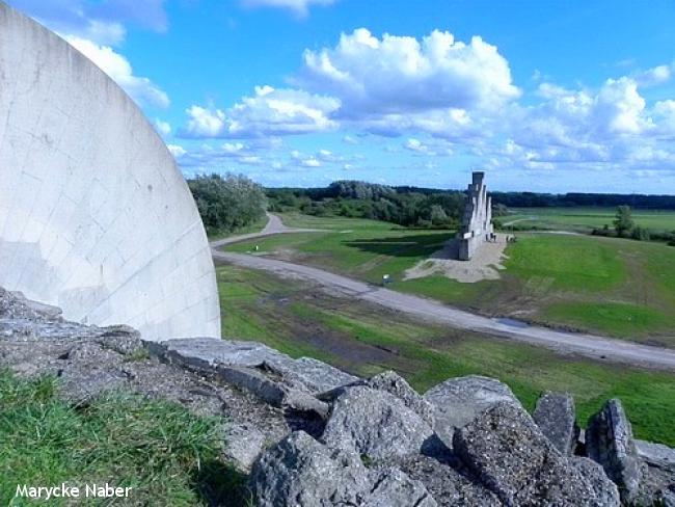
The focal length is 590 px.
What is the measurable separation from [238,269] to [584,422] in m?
29.4

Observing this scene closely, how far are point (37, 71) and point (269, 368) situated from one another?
5.03 metres

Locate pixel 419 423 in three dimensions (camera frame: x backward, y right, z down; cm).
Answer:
(-341, 47, 98)

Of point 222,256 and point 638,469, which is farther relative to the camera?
point 222,256

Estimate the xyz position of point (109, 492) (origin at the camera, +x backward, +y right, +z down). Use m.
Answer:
(-2.72, -1.05, 1.10)

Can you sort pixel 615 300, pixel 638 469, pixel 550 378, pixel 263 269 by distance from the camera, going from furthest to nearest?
pixel 263 269 > pixel 615 300 > pixel 550 378 > pixel 638 469

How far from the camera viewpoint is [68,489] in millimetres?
2697

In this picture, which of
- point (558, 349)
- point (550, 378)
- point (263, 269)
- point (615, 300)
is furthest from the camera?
point (263, 269)

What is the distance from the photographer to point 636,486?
3592mm

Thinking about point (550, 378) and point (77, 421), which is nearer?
point (77, 421)

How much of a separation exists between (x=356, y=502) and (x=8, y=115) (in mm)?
6532

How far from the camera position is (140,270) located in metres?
9.20

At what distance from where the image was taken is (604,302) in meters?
31.7

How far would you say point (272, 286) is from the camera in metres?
36.2

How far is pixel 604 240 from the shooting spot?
46344 millimetres

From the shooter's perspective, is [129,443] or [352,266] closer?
[129,443]

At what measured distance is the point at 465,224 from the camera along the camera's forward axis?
39719 millimetres

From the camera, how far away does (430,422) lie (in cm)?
368

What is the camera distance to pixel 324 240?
54.7 meters

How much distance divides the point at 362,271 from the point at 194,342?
115 ft

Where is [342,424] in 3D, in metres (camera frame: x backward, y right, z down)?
(-3.22, 0.03, 0.93)

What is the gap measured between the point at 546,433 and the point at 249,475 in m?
2.37

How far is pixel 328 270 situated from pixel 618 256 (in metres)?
20.3
